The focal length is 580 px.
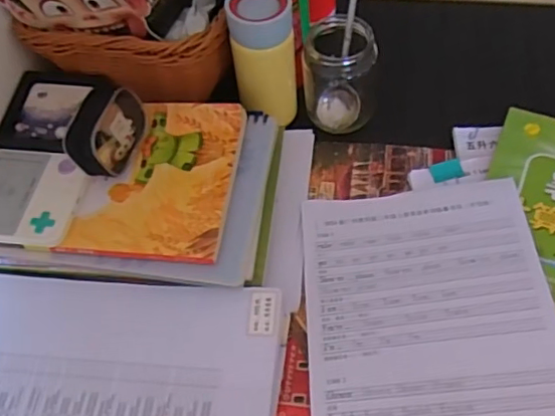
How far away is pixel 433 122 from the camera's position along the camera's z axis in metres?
0.651

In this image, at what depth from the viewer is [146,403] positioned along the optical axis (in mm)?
490

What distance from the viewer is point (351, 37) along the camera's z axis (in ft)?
1.927

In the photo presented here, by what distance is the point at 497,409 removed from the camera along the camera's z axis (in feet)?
1.490

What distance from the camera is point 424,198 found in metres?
0.575

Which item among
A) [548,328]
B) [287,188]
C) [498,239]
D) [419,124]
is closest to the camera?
[548,328]

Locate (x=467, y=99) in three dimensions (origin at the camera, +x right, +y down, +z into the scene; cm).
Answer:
(21.8, -12.4, 66.3)

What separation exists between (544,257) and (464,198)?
0.090 meters

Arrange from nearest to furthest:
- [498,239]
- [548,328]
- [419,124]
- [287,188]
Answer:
[548,328] → [498,239] → [287,188] → [419,124]

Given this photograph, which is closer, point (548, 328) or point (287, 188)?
point (548, 328)

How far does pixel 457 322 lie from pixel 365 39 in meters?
0.284

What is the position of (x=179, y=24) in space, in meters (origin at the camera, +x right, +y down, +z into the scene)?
(-0.095, -0.178, 0.567)

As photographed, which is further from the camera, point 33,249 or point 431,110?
point 431,110

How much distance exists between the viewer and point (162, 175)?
1.816 feet

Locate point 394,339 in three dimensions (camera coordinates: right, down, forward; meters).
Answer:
(0.100, 0.112, 0.500)

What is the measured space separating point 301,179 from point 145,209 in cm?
16.2

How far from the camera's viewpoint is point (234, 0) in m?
0.545

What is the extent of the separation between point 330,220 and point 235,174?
106mm

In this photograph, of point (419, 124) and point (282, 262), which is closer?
point (282, 262)

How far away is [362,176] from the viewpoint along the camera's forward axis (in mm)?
612

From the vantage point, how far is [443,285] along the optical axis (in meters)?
0.515

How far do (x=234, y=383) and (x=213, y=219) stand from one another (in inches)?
5.52

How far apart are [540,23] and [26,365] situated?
0.663m
